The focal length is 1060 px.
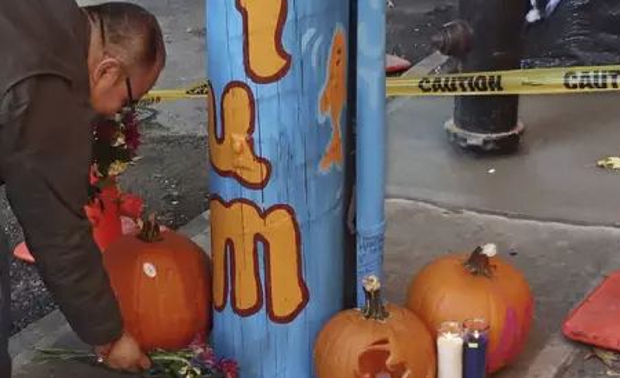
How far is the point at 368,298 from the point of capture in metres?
3.02

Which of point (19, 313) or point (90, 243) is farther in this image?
point (19, 313)

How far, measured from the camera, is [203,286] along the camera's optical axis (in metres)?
3.30

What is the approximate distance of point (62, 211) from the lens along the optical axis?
261 cm

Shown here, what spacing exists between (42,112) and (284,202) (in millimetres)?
792

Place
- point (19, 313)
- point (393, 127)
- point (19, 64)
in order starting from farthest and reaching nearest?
point (393, 127), point (19, 313), point (19, 64)

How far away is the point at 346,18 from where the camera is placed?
9.76 ft

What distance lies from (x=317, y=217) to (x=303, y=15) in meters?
0.59

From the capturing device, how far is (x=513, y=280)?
10.6 ft

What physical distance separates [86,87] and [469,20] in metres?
2.66

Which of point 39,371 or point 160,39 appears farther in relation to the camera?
point 39,371

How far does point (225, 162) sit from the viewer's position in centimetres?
301

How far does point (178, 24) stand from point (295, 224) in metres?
5.10

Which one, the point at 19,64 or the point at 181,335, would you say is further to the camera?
the point at 181,335

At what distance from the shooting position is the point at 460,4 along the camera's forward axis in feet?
16.1

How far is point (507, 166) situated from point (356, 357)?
7.47 feet

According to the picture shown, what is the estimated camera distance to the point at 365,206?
3.12 meters

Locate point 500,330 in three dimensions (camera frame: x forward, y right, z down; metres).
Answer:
(3.14, 0.57, 0.42)

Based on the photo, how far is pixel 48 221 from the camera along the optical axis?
259 centimetres

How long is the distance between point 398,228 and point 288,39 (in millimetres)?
1680

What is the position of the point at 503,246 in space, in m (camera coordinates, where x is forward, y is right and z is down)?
(4.17, 0.77, 0.23)

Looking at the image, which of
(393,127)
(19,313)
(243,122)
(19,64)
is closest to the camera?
(19,64)

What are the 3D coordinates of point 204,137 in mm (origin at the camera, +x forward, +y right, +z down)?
(5633, -557, -274)
